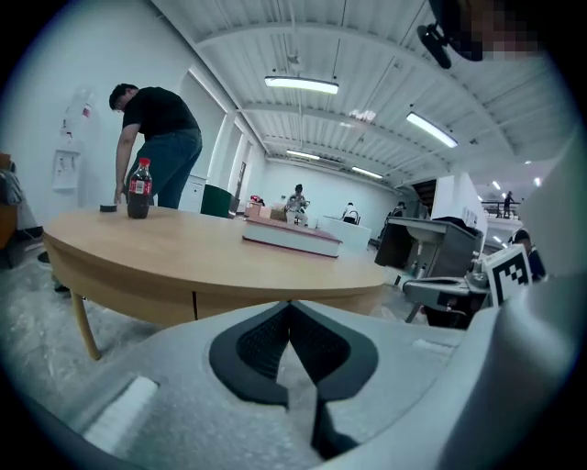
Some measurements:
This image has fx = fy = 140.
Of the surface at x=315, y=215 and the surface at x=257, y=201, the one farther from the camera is the surface at x=315, y=215.
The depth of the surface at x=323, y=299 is 0.21 m.
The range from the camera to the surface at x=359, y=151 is 3.88 m.
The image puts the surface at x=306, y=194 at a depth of 5.03 m.
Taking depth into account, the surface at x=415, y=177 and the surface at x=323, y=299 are 5.85 m apart.
